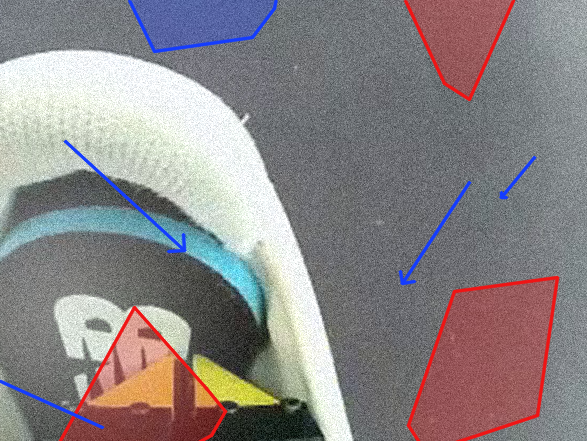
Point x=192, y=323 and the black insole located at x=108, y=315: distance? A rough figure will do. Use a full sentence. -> The real-world distance between point x=192, y=323 and the black insole located at x=108, y=315 is approximately 16 mm.
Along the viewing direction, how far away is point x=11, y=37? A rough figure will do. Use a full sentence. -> The camera sees point x=11, y=37 at a depth of 145 mm.
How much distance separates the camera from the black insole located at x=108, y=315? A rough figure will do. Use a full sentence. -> Seen from the camera, the black insole located at x=108, y=315 lies at a depth of 80 mm.
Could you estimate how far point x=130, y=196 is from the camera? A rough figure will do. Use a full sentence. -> The camera is separated from point x=130, y=196 by 68 mm.
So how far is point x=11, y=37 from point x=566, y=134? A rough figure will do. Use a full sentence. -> The distance separating point x=11, y=37 and point x=566, y=134 is roughly 301 mm.
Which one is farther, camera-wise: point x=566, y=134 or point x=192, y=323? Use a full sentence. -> From the camera's viewpoint, the farther of point x=566, y=134 and point x=192, y=323 is point x=566, y=134.
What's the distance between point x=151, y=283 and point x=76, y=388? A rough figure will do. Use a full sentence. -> The vector from point x=151, y=283 to point x=76, y=388 has a length of 42 mm.
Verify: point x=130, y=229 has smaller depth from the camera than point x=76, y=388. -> yes
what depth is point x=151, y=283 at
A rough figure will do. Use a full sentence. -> Point x=151, y=283 has a depth from the camera of 76 mm.
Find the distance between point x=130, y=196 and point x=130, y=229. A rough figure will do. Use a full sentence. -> The estimated distance from point x=130, y=229 to point x=130, y=196 is 5 mm.
